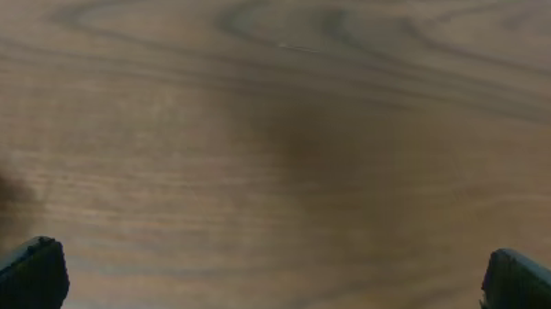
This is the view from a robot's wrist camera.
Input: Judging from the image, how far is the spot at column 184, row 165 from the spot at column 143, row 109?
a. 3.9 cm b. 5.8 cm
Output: b. 5.8 cm
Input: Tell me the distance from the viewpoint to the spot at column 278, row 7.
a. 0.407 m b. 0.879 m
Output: a. 0.407 m
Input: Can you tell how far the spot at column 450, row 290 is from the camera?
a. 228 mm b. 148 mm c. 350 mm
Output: c. 350 mm
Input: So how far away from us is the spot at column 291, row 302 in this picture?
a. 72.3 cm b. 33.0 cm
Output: b. 33.0 cm
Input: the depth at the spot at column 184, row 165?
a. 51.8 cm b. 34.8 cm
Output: b. 34.8 cm
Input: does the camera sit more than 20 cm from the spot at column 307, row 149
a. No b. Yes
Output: b. Yes
